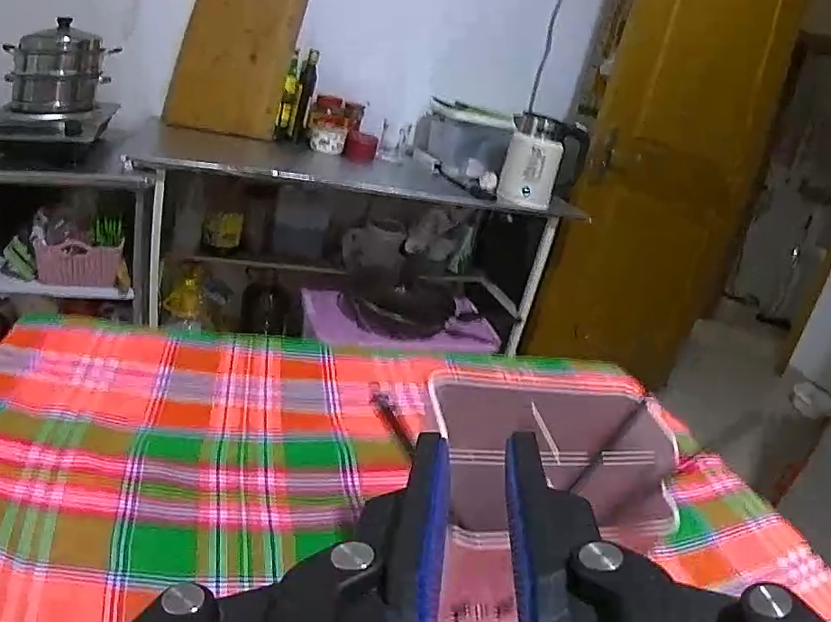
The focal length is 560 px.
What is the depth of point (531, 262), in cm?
159.8
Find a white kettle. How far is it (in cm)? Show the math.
Pixel: (535, 148)
Opposite edges: (532, 207), (555, 119)
Apparent size = sqrt((555 - 532)^2 + (207 - 119)^2) = 91 px
Physical size ≈ 24.1 cm
Distance from the camera = focal length * physical size / apparent size = 560 * 24.1 / 91 = 148.3 cm
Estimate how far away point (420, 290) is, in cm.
154.4
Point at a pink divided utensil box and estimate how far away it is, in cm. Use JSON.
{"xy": [570, 421], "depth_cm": 35.1}
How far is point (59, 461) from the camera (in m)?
0.302
